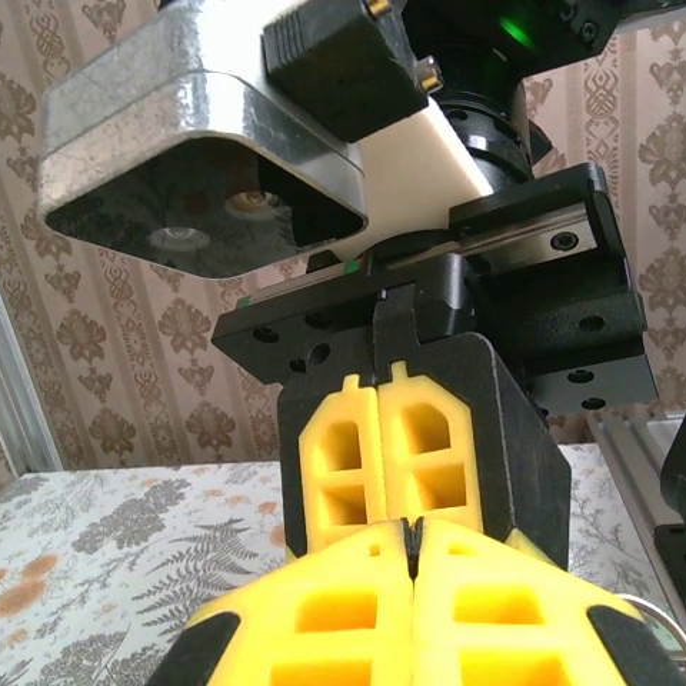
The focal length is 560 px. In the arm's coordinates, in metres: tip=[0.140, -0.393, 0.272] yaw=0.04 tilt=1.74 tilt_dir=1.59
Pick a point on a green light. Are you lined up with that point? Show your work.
Green light: pixel (509, 27)
Going straight down, the gripper lands at: (412, 547)
Offset right in the image ≈ 0.048 m
Offset up in the image ≈ 0.119 m
Image right, in the arm's axes = (cos(yaw), sin(yaw)) = (cos(0.04), sin(0.04)) = (0.999, 0.040)
Image up, in the arm's axes = (-sin(yaw), cos(yaw)) = (-0.040, 0.999)
Move = offset right × image right + offset up × image up = 0.048 × (0.999, 0.040) + 0.119 × (-0.040, 0.999) = (0.043, 0.121) m
New position = tip + move = (0.140, -0.393) + (0.043, 0.121) = (0.183, -0.272) m
Distance to move = √(0.043² + 0.121²) = 0.128 m
Lined up (within 0.02 m)? 0.128 ≥ 0.02, so no
